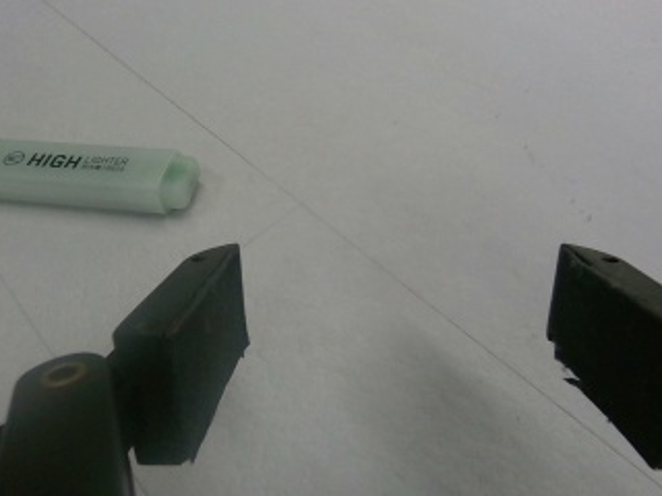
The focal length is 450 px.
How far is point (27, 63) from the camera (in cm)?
21.8
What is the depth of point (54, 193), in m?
0.16
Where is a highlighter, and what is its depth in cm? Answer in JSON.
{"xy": [114, 178], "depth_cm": 15.5}
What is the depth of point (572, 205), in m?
0.17
